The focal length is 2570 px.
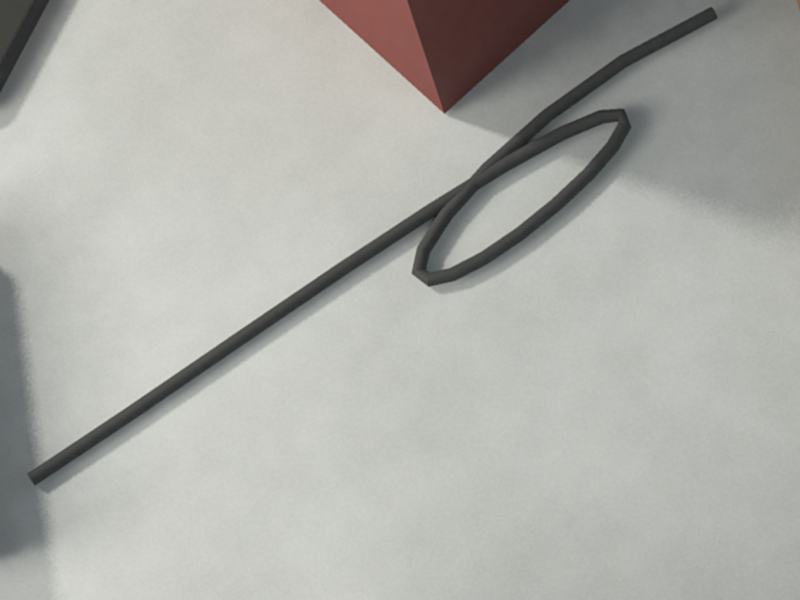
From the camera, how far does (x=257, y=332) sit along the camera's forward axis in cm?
79.7

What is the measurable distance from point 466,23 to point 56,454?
0.182 metres

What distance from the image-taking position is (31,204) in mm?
831

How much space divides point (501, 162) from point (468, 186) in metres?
0.013

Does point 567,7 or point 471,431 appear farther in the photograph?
point 567,7

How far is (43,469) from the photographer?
0.789 m

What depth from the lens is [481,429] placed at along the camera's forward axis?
77.5 cm

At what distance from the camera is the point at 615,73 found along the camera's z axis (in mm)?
811

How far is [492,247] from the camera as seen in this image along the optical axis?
793 millimetres

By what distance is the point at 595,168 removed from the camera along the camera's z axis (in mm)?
798

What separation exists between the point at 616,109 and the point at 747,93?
4.1 centimetres

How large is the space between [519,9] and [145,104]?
0.128m

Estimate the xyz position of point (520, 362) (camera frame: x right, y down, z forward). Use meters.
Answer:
(0.037, 0.019, 0.782)

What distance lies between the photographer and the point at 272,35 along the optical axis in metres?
0.840

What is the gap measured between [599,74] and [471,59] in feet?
0.134

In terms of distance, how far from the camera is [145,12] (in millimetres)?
852

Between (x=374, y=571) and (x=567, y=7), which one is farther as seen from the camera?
(x=567, y=7)

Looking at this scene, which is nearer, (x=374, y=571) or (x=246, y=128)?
(x=374, y=571)

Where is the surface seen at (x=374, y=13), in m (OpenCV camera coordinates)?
(-0.008, -0.088, 0.794)

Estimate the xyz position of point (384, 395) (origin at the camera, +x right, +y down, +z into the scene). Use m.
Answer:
(-0.005, 0.029, 0.785)

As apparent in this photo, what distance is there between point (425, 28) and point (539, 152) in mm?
61
